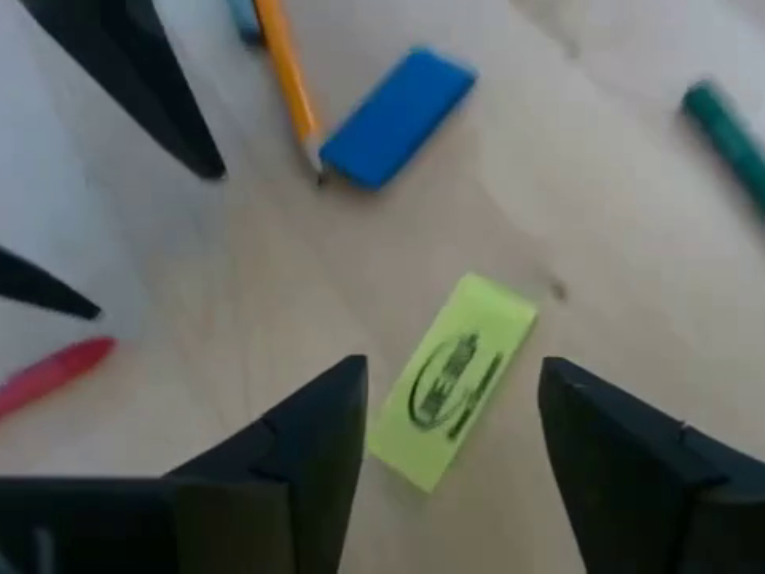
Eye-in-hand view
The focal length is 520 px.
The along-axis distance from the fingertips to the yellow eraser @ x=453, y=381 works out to 1.5 cm.
